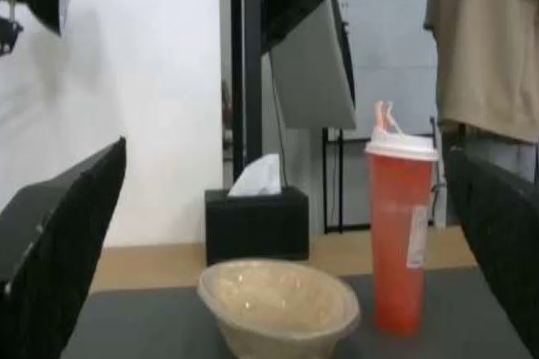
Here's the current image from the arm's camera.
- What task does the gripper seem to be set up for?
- Picking up tabletop items
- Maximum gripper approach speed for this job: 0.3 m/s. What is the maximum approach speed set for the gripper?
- 0.3 m/s
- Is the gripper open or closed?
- The gripper is open, with its two dark fingers spread wide apart.
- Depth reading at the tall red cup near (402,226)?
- 19.7 in
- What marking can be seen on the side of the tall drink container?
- A pale rectangular label
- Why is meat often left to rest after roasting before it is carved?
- Resting helps the meat hold on to its juices when it is cut.
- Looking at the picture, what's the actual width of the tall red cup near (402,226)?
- 2.7 in
